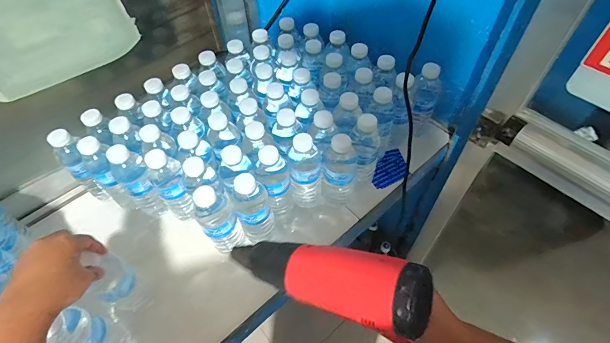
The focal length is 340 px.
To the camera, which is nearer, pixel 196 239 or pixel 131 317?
pixel 131 317

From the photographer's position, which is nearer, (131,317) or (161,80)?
(131,317)

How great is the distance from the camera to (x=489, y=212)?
162.0cm

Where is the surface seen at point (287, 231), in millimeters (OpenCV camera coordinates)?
(-33, 112, 633)

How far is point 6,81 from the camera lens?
51.3 centimetres

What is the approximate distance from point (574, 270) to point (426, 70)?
1.278 metres

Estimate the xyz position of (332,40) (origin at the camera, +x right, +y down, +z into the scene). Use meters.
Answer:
(0.055, -0.262, 0.683)

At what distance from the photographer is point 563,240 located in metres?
1.487

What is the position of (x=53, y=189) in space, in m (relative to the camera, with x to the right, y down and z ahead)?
(-0.494, 0.036, 0.671)

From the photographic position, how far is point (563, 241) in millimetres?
1490

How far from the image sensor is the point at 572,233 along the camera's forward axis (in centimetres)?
144.9

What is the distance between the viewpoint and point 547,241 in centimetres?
153.0

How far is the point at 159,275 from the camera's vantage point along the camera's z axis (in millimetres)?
597

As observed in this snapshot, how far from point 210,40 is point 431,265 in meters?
1.380

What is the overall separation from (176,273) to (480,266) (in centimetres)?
141.8

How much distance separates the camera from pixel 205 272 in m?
0.604

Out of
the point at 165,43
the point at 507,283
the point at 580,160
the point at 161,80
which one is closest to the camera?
the point at 580,160

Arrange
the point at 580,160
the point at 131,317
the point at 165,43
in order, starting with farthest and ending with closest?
the point at 165,43, the point at 131,317, the point at 580,160

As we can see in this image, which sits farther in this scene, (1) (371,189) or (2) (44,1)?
(1) (371,189)

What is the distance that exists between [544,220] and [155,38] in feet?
5.374

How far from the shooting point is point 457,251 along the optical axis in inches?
62.09

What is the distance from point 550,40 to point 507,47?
538 millimetres

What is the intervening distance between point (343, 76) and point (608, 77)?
0.413 meters
